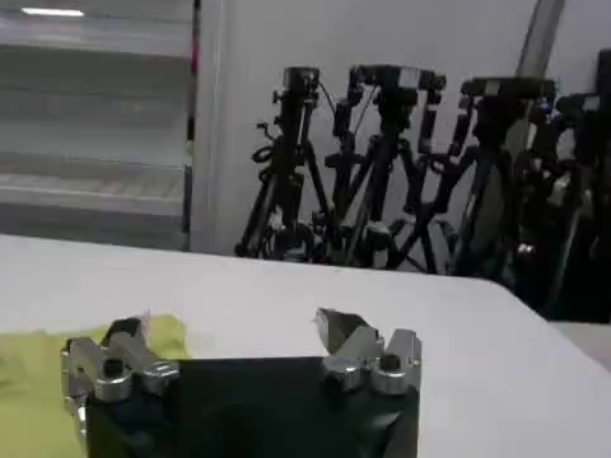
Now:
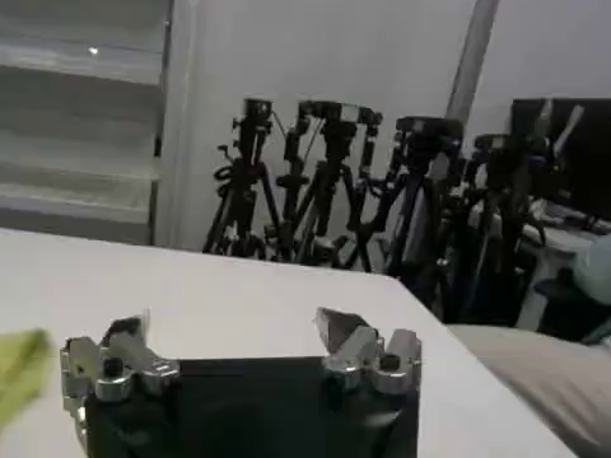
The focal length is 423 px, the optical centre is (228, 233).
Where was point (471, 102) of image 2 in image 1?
[548, 56]
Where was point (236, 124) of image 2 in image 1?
[277, 97]
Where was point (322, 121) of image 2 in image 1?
[376, 89]
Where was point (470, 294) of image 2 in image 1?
[556, 285]
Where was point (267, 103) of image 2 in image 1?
[315, 71]
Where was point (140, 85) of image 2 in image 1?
[170, 59]
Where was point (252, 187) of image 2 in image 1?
[297, 169]
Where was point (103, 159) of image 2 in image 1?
[132, 145]
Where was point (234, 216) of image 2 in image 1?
[278, 203]
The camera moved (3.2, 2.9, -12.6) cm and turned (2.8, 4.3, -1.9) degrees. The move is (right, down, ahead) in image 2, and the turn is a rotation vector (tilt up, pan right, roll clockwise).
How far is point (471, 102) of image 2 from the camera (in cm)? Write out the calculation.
In image 1: (548, 56)
Lens distortion: small
Without the rotation = (548, 56) rotated by (-2.8, -4.3, 1.9) degrees = (501, 97)
Parallax in x = 501 - 471 = 30 px
Pixels from centre = 501 - 228 = 273 px
Depth = (focal length × move right - pixels from centre × move ahead) / parallax = (423 × 3.2 - 273 × (-12.6)) / 30 = (1353.6 - (-3439.8)) / 30 = 4793.4 / 30 = 159.8 cm
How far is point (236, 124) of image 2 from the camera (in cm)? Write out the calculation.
In image 1: (277, 97)
Lens distortion: small
Without the rotation = (277, 97) rotated by (-2.8, -4.3, 1.9) degrees = (249, 121)
Parallax in x = 249 - 236 = 13 px
Pixels from centre = 249 - 228 = 21 px
Depth = (focal length × move right - pixels from centre × move ahead) / parallax = (423 × 3.2 - 21 × (-12.6)) / 13 = (1353.6 - (-264.6)) / 13 = 1618.2 / 13 = 124.5 cm
